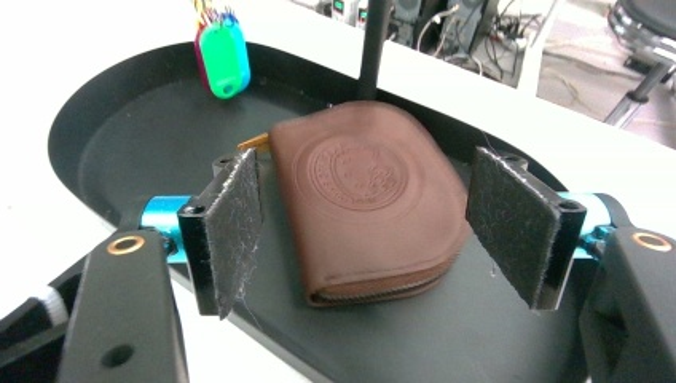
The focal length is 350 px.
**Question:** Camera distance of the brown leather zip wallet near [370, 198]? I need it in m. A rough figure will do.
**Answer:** 0.16 m

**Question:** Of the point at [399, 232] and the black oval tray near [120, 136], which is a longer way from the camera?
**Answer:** The black oval tray near [120, 136]

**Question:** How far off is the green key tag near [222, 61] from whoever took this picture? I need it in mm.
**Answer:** 211 mm

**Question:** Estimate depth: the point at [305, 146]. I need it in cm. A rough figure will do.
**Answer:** 18 cm

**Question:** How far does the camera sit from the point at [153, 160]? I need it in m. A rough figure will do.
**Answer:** 0.21 m

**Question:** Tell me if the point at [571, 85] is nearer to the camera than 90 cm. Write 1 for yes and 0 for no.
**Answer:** 0

